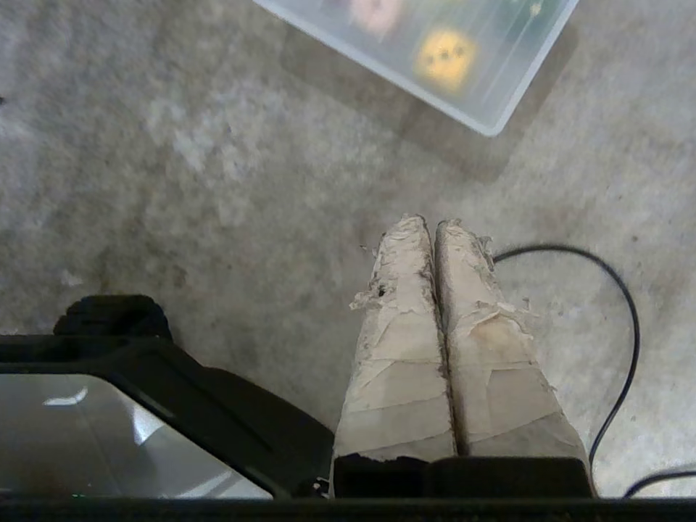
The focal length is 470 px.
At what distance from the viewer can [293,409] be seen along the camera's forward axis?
0.563 m

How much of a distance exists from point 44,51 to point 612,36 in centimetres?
61.6

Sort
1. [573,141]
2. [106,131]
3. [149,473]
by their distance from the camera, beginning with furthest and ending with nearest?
[106,131]
[573,141]
[149,473]

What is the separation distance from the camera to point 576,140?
1.568 feet

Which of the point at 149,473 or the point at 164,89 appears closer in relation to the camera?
the point at 149,473

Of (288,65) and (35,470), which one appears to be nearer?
(35,470)

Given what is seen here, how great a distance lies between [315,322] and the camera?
21.79 inches

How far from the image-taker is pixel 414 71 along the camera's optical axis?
44.1 cm

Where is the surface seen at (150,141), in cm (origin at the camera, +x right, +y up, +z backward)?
(-22.1, 13.5, -54.6)

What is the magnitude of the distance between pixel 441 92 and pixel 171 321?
406mm

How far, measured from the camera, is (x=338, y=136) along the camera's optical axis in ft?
1.688

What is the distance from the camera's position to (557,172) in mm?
486

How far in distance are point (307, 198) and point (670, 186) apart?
39.8 cm

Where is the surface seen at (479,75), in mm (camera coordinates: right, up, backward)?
(125, 176, -432)

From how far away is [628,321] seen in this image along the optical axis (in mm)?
502

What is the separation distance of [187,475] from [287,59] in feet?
1.342

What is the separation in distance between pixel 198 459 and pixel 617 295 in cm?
45.1

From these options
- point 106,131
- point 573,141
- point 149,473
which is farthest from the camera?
point 106,131

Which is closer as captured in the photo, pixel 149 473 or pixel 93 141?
pixel 149 473

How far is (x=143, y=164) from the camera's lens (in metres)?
0.552

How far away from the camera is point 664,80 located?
45.6cm

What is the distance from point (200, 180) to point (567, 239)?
0.418 meters

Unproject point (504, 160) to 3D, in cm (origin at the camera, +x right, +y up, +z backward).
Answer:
(17.1, 10.9, -49.2)
